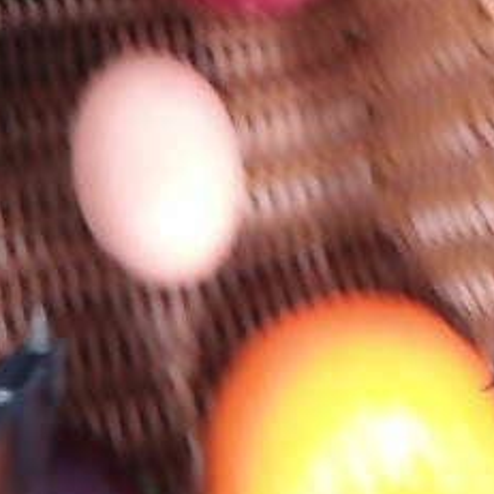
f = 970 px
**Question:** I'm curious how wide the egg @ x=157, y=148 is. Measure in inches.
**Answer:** I'd put it at 1.7 inches.

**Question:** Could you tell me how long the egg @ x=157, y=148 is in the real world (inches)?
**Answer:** 2.4 inches end to end.

